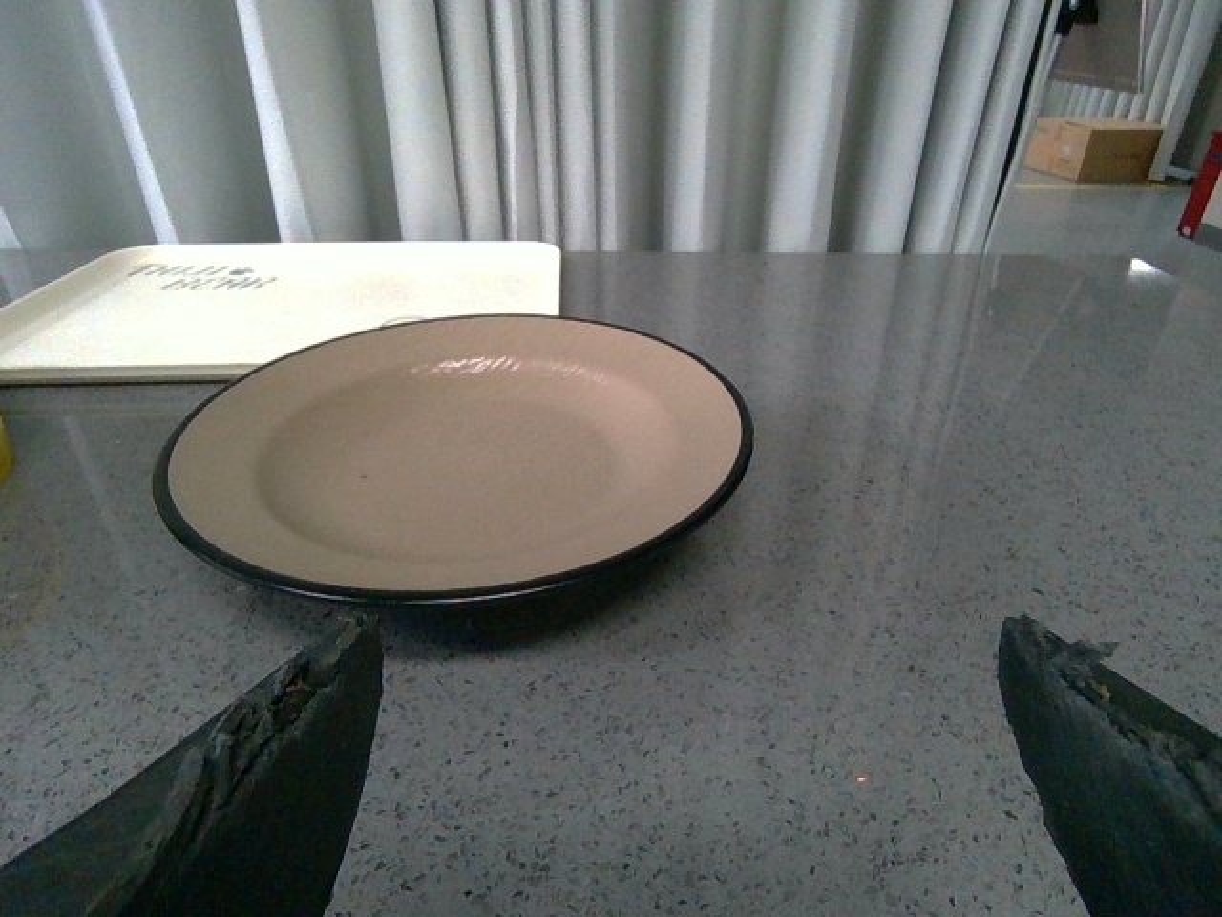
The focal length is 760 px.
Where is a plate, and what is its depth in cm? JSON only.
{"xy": [485, 457], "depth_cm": 33.9}
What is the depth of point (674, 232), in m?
0.726
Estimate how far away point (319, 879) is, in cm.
8.5
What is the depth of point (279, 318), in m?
0.543
